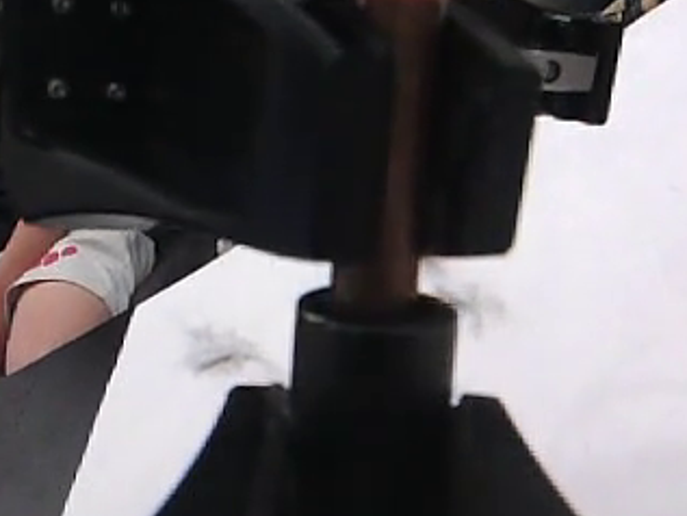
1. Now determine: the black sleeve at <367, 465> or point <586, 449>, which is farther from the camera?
Looks like point <586, 449>.
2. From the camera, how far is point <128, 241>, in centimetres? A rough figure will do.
Depth: 160 cm.
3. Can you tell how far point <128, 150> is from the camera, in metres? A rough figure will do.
Point <128, 150> sits about 0.12 m away.
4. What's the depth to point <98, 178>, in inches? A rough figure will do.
5 in or so.
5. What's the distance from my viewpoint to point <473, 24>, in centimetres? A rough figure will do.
Its depth is about 10 cm.
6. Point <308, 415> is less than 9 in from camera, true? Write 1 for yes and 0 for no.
1
